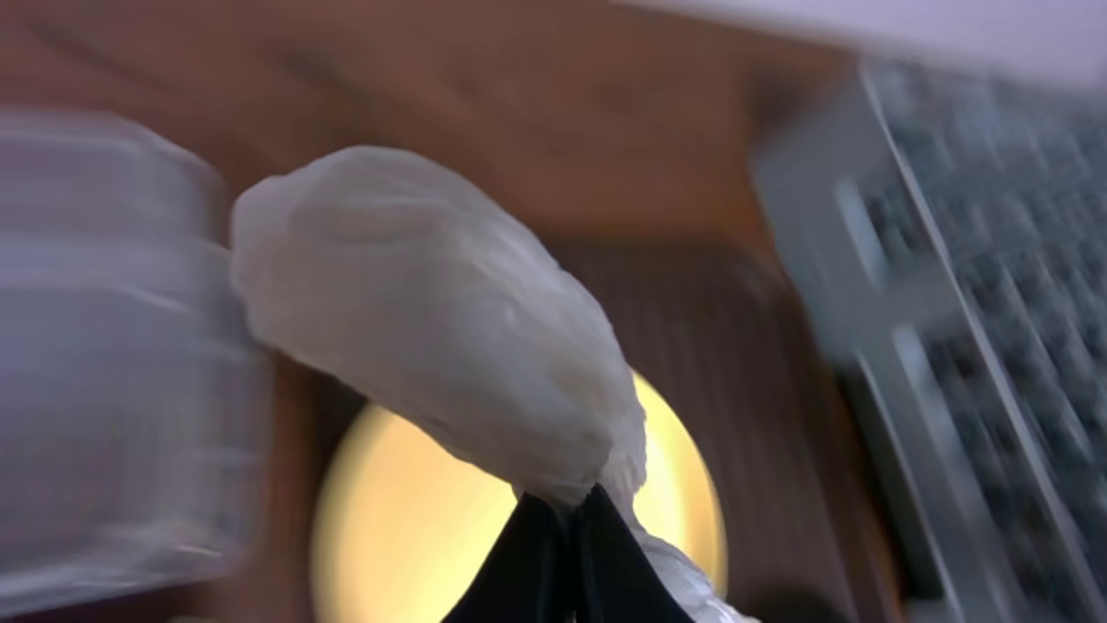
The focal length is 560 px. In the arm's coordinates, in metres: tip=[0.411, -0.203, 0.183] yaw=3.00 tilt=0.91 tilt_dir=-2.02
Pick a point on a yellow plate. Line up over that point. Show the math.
Yellow plate: pixel (417, 509)
Going straight down, the gripper lands at: (552, 510)
Gap right in the picture: about 0.004 m
Gap up in the picture: about 0.010 m
Picture right, in the arm's axes = (cos(yaw), sin(yaw)) = (cos(3.00), sin(3.00)) = (-0.990, 0.141)
Picture up, in the arm's axes = (-sin(yaw), cos(yaw)) = (-0.141, -0.990)
Move = gap right * picture right + gap up * picture up = 0.004 * (-0.990, 0.141) + 0.010 * (-0.141, -0.990) = (-0.005, -0.009) m
New position = tip + move = (0.411, -0.203) + (-0.005, -0.009) = (0.406, -0.212) m
Length of the move = sqrt((-0.005)^2 + (-0.009)^2) = 0.010 m
Lined up to begin with (within 0.02 m)? 0.010 < 0.02, so yes
